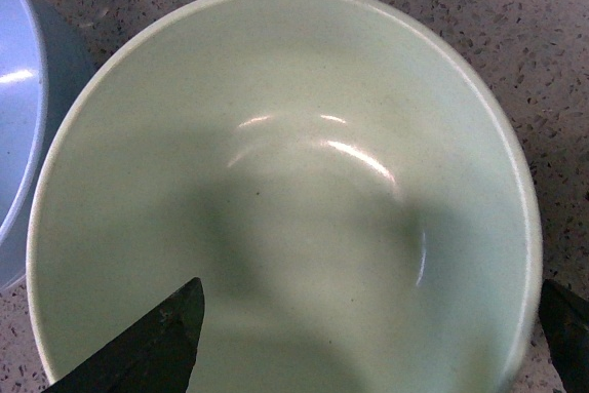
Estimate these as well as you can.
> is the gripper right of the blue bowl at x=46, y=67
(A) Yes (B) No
A
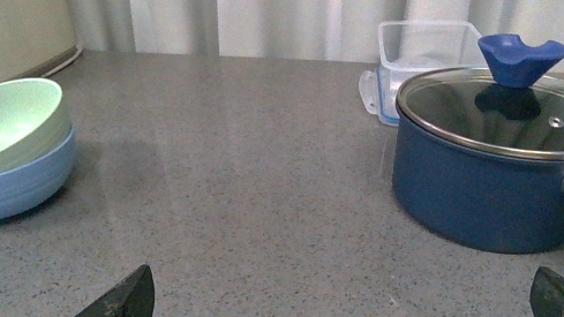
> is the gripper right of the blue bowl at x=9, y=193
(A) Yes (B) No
A
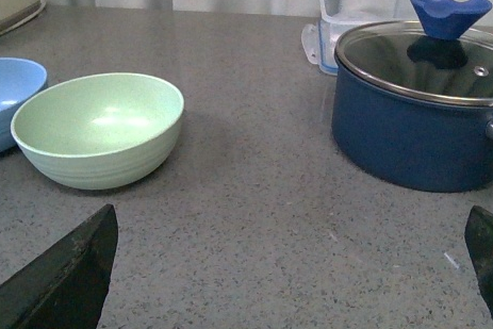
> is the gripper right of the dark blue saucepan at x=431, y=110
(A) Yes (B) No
B
